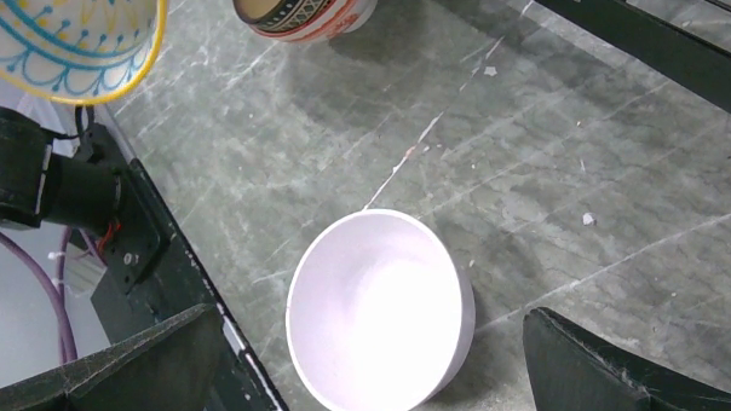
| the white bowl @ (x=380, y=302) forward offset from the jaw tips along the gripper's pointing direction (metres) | 0.104 |
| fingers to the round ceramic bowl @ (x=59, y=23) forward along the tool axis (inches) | 6.4 |
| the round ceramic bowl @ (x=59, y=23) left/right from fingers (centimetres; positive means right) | -15.4 |
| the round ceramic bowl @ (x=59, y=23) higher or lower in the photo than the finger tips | higher |
